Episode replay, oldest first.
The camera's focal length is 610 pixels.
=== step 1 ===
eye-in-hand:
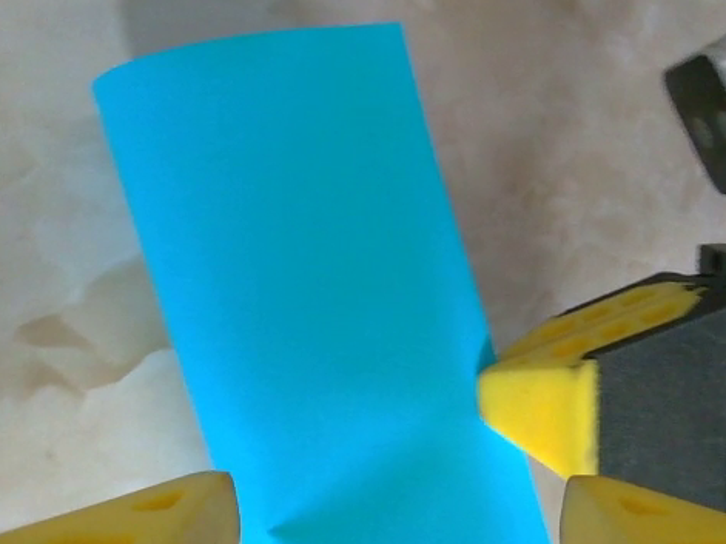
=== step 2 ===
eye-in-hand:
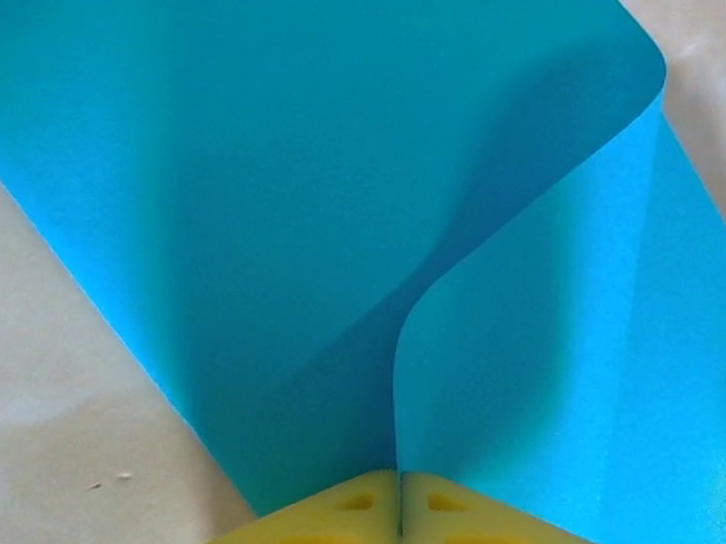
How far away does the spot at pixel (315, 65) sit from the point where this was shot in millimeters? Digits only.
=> 88
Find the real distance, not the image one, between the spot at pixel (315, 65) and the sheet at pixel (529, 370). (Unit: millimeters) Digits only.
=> 60
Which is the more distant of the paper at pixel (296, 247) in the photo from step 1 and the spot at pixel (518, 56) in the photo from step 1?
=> spot at pixel (518, 56) in the photo from step 1
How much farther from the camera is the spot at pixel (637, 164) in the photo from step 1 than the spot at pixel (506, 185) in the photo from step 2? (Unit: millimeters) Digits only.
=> 173
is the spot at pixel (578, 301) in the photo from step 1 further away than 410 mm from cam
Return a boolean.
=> False
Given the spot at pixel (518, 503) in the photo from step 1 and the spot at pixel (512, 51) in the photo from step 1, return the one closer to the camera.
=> spot at pixel (518, 503) in the photo from step 1
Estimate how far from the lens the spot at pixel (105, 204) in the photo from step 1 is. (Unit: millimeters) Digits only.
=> 152
